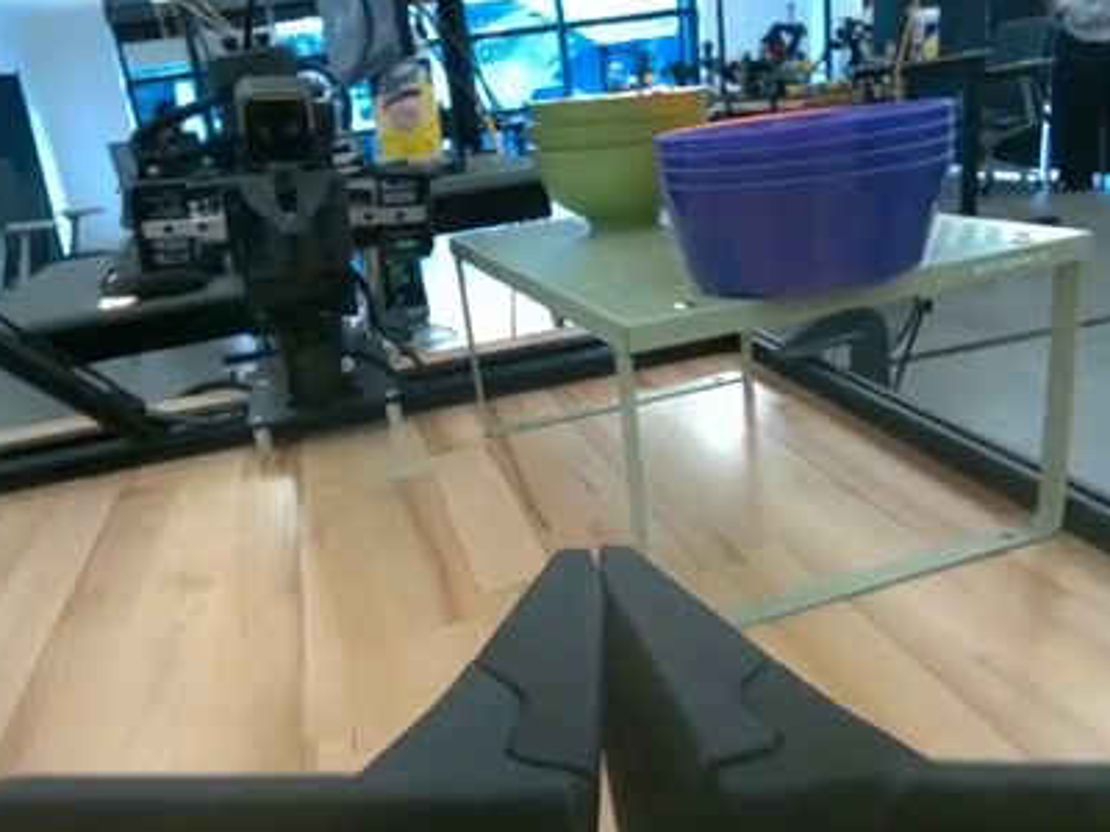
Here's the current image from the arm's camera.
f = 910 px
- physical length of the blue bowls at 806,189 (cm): 10
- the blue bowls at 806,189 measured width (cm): 7
